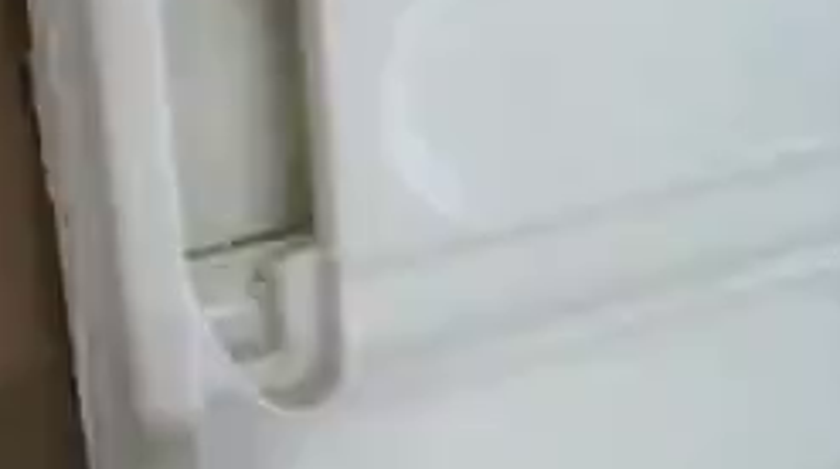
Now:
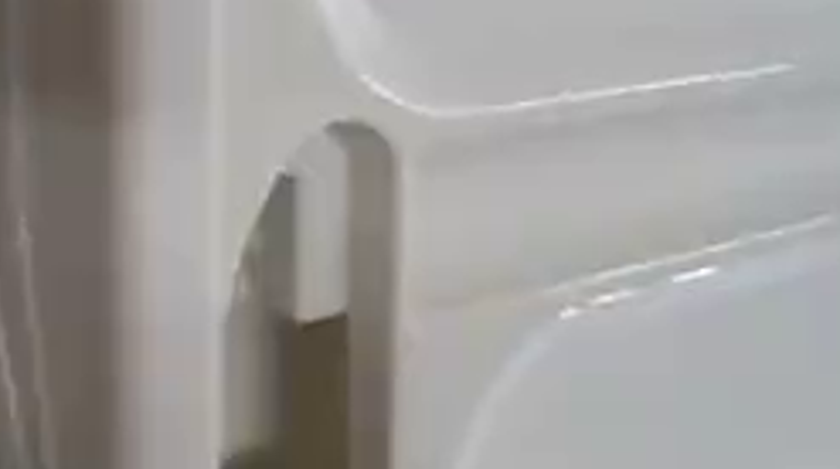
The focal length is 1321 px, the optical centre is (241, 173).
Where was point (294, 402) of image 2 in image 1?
[260, 22]
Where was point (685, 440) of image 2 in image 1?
[609, 79]
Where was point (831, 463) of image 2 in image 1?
[769, 118]
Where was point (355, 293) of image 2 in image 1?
out of view
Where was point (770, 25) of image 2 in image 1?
out of view
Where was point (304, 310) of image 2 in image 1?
out of view
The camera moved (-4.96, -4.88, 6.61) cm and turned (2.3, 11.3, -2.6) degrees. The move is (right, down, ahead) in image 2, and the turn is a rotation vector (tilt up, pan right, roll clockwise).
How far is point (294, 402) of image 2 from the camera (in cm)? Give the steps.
In image 1: (260, 22)
Lens distortion: small
With the camera's turn undone = (260, 22) rotated by (-2.3, -11.3, 2.6) degrees = (3, 69)
Shift in y = 69 − 402 = -333 px
Pixels from centre = 69 − 173 = -104 px
Depth = (focal length × move down − pixels from centre × move ahead) / shift = (1321 × (-4.88) − (-104) × 6.61) / (-333) = (-6446.48 − (-687.44)) / (-333) = -5759.04 / (-333) = 17.3 cm
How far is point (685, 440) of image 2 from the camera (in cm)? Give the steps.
In image 1: (609, 79)
Lens distortion: small
With the camera's turn undone = (609, 79) rotated by (-2.3, -11.3, 2.6) degrees = (342, 145)
Shift in x = 342 − 685 = -343 px
Pixels from centre = 342 − 241 = 101 px
Depth = (focal length × move right − pixels from centre × move ahead) / shift = (1321 × (-4.96) − 101 × 6.61) / (-343) = (-6552.16 − 667.61) / (-343) = -7219.77 / (-343) = 21.0 cm
